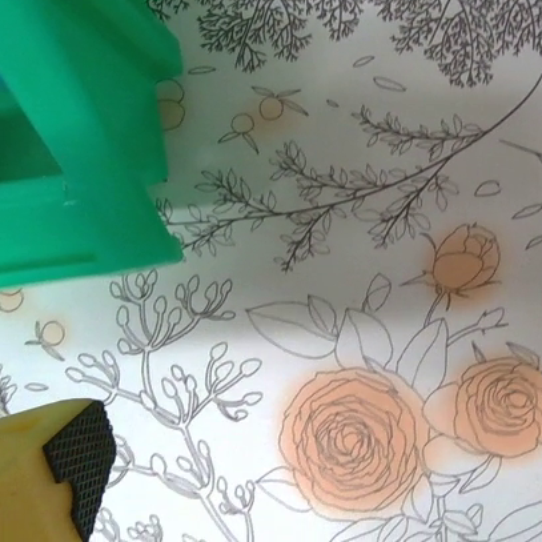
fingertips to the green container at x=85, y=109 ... 70 mm
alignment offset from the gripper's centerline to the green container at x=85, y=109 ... left by 44 mm, up by 52 mm
